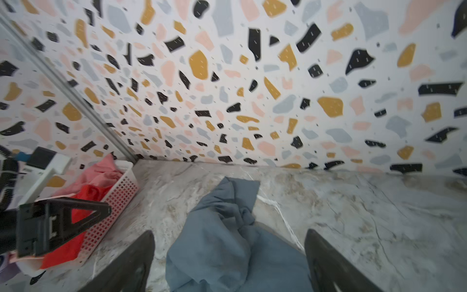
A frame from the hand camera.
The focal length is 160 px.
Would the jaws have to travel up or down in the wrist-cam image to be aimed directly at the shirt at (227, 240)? down
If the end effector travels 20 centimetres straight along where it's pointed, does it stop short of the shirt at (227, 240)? nope
